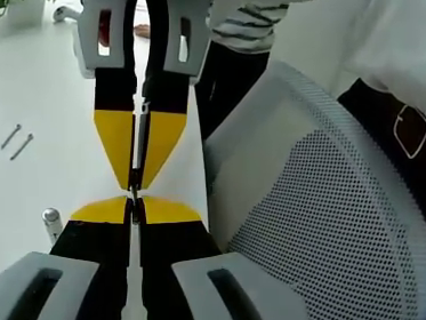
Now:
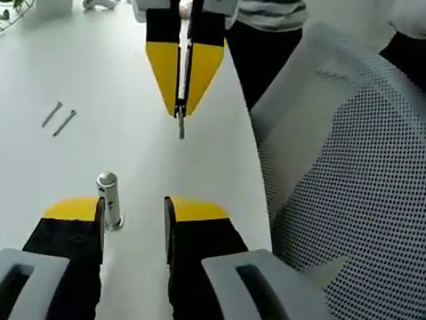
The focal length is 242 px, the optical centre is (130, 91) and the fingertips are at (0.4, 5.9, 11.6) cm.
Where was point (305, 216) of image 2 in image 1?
[250, 250]
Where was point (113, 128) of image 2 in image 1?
[67, 157]
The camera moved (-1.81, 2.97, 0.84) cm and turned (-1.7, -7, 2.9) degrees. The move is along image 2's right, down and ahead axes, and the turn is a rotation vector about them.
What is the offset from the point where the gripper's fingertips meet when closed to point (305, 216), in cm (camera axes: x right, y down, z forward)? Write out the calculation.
In image 1: (250, 250)
Lens distortion: too large to triangulate
Depth ≈ 17.8 cm
Right of the camera ≈ 18.3 cm
Down from the camera ≈ 13.1 cm
From the fingertips = (right, down, depth) − fingertips = (18.3, 13.1, 17.8) − (0.4, 5.9, 11.6) = (17.9, 7.2, 6.2) cm
If I closed now, would that point be between the fingertips? no
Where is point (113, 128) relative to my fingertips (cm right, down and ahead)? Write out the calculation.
In image 1: (67, 157)
Lens distortion: too large to triangulate
Depth ≈ 29.3 cm
Right of the camera = (x − centre x) × depth / focal length = (113 − 130) × 29.3 / 242 = -2.1 cm
Down from the camera = (y − centre y) × depth / focal length = (128 − 91) × 29.3 / 242 = 4.5 cm
From the fingertips = (right, down, depth) − fingertips = (-2.1, 4.5, 29.3) − (0.4, 5.9, 11.6) = (-2.5, -1.4, 17.7) cm
If I closed now, would that point be between the fingertips? no
